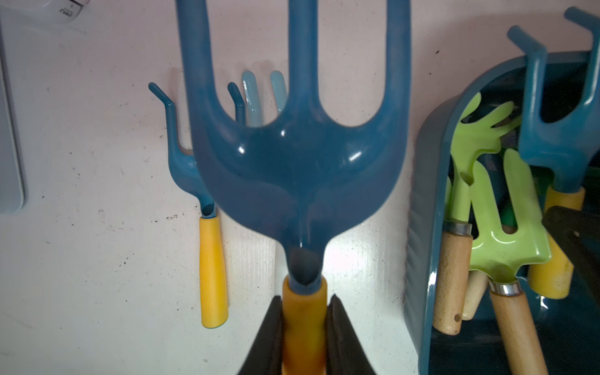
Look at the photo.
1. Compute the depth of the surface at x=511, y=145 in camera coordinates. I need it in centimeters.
The distance from the camera to the surface at x=511, y=145 is 16.6 cm.
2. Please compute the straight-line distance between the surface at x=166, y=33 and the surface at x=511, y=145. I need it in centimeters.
Straight-line distance, the surface at x=166, y=33 to the surface at x=511, y=145: 29.5 cm.
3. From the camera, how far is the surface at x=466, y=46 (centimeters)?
The surface at x=466, y=46 sits 17.8 cm from the camera.
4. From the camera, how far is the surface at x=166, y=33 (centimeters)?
The scene depth at the surface at x=166, y=33 is 18.8 cm.
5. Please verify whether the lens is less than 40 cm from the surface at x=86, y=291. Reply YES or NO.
YES
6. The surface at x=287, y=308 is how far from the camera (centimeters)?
Looking through the camera, the surface at x=287, y=308 is about 8.2 cm away.
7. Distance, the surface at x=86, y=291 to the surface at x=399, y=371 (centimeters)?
The straight-line distance between the surface at x=86, y=291 and the surface at x=399, y=371 is 34.6 cm.
